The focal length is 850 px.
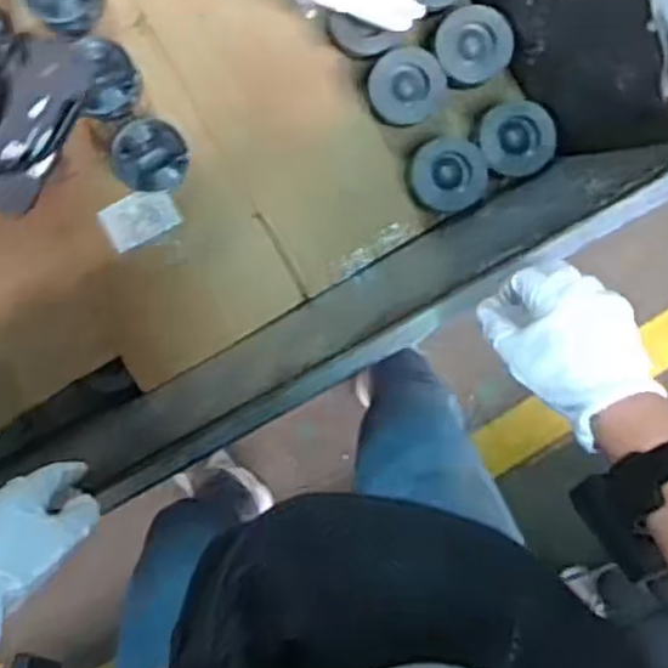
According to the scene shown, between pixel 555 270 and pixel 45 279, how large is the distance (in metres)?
0.688

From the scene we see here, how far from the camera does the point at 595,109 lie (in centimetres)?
88.5

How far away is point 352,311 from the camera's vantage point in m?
0.987

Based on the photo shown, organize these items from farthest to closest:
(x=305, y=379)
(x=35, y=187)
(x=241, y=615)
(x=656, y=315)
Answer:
(x=656, y=315) > (x=305, y=379) > (x=35, y=187) > (x=241, y=615)

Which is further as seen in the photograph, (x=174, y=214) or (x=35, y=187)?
(x=174, y=214)

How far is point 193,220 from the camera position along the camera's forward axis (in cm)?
104.4

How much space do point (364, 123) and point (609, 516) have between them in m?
0.645

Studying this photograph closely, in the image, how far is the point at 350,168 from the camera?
109.3 cm

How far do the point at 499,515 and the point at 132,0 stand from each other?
72.1cm

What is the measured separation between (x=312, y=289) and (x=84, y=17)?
17.30 inches

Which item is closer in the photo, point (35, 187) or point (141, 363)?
point (35, 187)

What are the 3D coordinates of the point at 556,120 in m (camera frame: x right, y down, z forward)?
(0.256, -0.248, 0.985)

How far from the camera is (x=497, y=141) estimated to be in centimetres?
102.6

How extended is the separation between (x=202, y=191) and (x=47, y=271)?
22.3cm

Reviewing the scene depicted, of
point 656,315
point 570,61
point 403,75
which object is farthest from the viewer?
point 656,315

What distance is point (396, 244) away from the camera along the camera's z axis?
1084 millimetres

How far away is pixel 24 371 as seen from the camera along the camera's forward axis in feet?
3.542

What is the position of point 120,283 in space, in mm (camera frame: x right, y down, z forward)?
(-273, -66, 1066)

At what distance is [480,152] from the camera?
39.01 inches

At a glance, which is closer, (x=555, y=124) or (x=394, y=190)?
(x=555, y=124)

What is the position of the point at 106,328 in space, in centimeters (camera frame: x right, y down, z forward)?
(-29.3, -0.8, 107.7)

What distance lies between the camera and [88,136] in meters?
1.009

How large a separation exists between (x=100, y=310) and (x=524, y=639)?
78.7 centimetres
